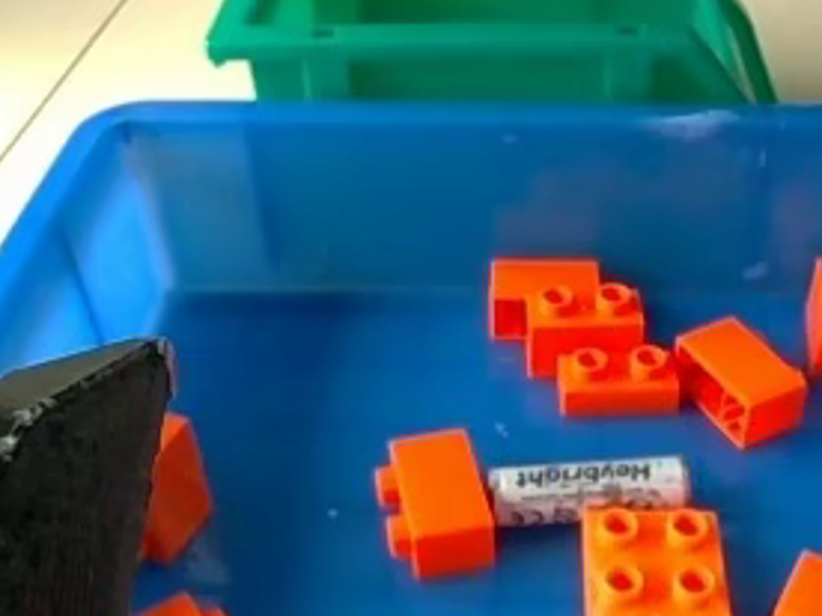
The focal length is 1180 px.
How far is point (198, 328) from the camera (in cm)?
33.5
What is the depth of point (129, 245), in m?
0.324
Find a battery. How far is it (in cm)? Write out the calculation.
Pixel: (534, 495)
Edge pixels: (493, 498), (689, 485)
Size in the image = sqrt((689 - 493)**2 + (498 - 485)**2) = 196 px
Actual size ~ 4.4 cm
Depth = focal length * actual size / size in the image = 1180 * 4.4 / 196 = 26.5 cm
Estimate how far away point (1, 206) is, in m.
0.404
